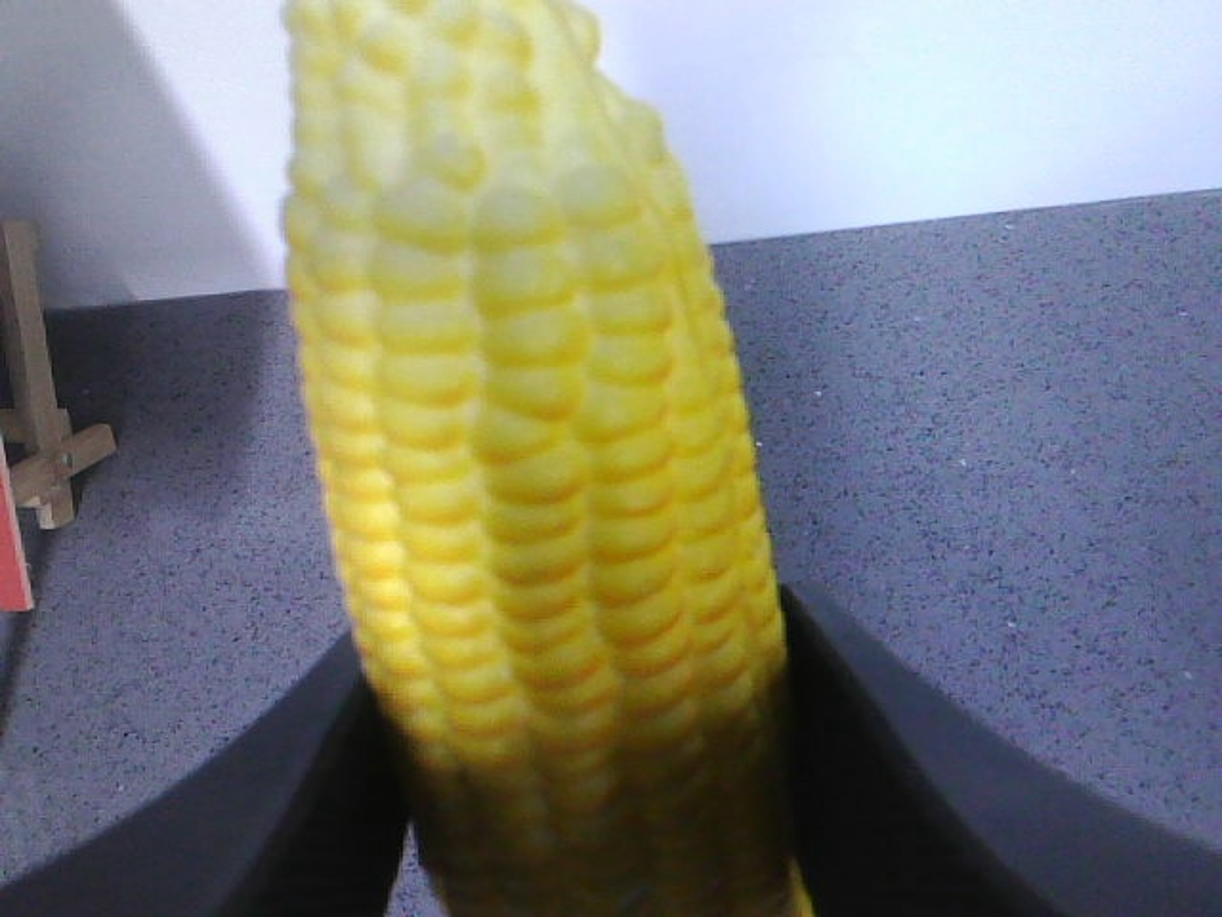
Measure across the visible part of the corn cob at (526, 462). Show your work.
Physical size ≈ 4.2 cm
Opposite edges: (325, 496), (748, 425)
Apparent size = √((748 - 325)² + (496 - 425)²) = 429 px
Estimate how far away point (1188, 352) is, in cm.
46.3
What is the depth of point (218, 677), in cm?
47.0
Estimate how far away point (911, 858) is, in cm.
7.3
